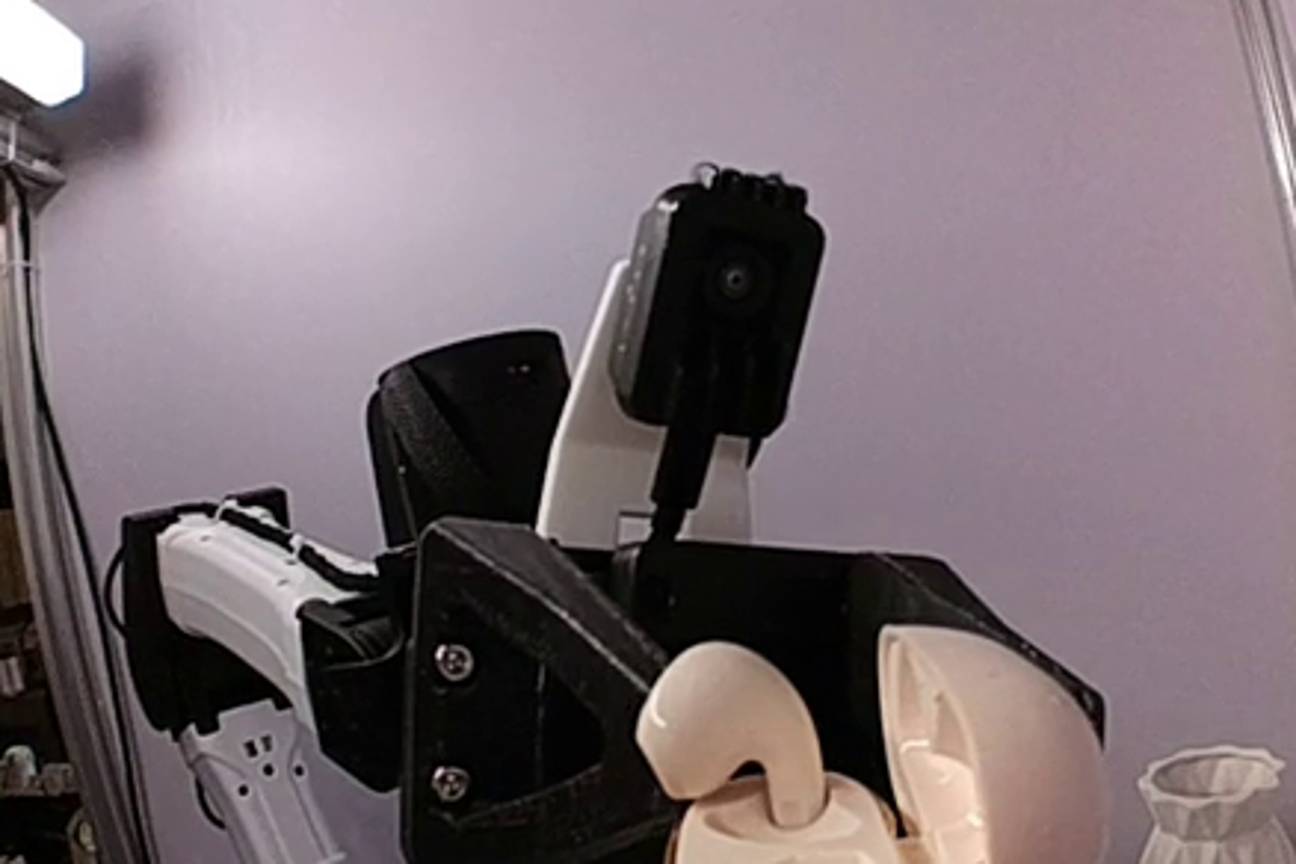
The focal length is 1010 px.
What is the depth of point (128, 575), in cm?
43.2
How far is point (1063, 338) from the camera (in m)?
0.746
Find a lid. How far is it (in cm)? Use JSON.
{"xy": [1004, 788], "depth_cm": 7.8}
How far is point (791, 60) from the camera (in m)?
0.706
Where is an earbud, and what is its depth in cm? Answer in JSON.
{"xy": [720, 711], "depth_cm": 9.6}
